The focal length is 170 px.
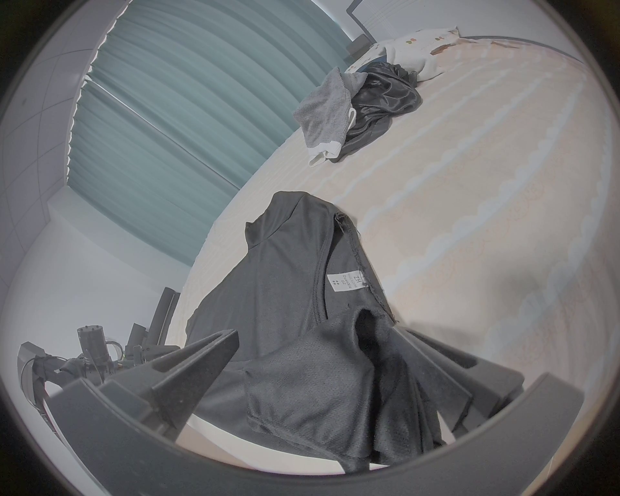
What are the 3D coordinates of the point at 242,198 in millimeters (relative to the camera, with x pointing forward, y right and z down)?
(950, -405, -304)

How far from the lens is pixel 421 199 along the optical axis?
145 millimetres

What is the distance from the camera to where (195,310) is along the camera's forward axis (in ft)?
1.535

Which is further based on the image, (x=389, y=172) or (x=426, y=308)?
(x=389, y=172)

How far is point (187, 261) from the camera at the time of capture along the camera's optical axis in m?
2.240

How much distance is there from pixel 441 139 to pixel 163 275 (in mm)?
2952

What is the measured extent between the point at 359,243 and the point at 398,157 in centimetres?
14.2

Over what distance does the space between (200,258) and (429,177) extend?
1231 mm

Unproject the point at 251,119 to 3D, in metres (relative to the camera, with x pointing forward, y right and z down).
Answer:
(1.151, -0.493, -1.084)

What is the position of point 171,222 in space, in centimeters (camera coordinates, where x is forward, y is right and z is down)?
(169.9, -171.1, -32.3)

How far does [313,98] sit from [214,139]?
1357 mm

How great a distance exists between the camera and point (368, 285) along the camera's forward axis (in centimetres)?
13.6

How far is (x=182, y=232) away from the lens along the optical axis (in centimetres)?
184.6

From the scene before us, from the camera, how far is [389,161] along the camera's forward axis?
207 millimetres

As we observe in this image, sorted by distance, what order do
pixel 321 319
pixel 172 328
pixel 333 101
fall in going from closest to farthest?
1. pixel 321 319
2. pixel 333 101
3. pixel 172 328

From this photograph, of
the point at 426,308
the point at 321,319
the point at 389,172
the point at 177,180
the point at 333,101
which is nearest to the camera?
the point at 426,308

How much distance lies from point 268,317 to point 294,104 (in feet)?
5.195

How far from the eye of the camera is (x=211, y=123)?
1093 mm

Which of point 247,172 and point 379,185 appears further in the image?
point 247,172

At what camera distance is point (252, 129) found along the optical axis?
120.7cm

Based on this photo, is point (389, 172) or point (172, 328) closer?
point (389, 172)

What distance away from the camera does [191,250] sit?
2084 mm

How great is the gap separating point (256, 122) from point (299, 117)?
3.932ft
